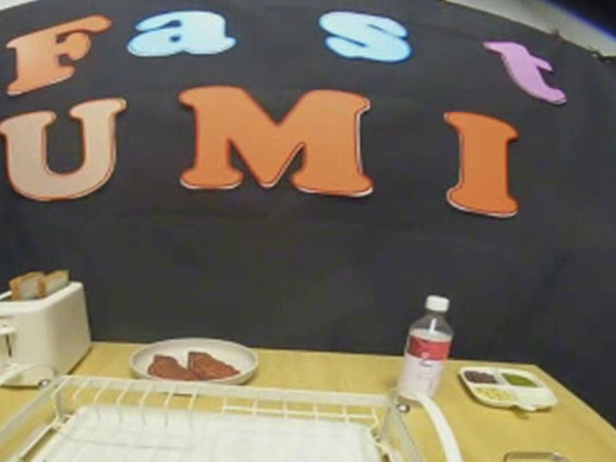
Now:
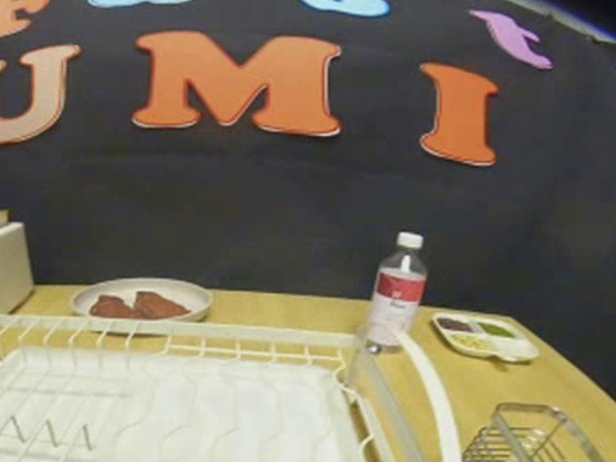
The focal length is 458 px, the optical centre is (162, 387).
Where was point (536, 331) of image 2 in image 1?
[557, 377]
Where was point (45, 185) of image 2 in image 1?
[99, 243]
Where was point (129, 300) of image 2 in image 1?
[182, 360]
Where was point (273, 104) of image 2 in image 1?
[310, 164]
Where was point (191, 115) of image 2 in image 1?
[234, 176]
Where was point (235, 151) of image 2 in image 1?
[276, 213]
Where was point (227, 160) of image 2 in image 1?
[268, 221]
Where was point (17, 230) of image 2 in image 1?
[77, 290]
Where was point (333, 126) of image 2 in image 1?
[366, 186]
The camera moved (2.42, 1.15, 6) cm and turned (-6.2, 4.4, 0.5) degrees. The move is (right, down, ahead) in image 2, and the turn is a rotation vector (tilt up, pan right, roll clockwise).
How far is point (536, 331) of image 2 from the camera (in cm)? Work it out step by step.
Same point in image 1: (557, 377)
Lens distortion: too large to triangulate
Depth ~ 67.2 cm
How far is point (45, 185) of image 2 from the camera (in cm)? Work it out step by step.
Same point in image 1: (99, 243)
Lens distortion: too large to triangulate
Depth ~ 74.1 cm
